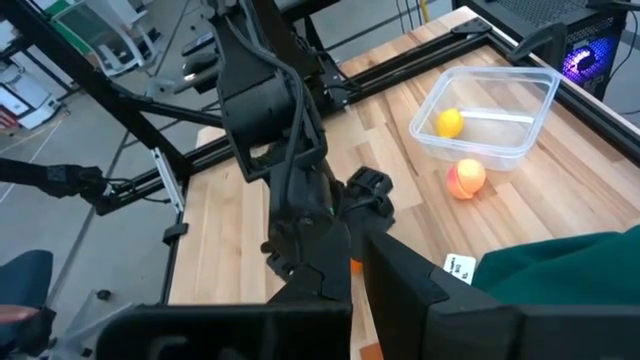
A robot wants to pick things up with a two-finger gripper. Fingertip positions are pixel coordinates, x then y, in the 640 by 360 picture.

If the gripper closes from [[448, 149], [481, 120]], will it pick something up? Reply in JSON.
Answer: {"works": false, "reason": "too_narrow"}

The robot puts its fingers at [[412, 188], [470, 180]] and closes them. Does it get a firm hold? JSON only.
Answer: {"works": false, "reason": "finger_hits_object"}

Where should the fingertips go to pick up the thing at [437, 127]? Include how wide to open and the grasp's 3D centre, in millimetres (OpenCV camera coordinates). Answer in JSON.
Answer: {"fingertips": [[409, 138], [463, 129]], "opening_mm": 83, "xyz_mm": [191, -78, 522]}

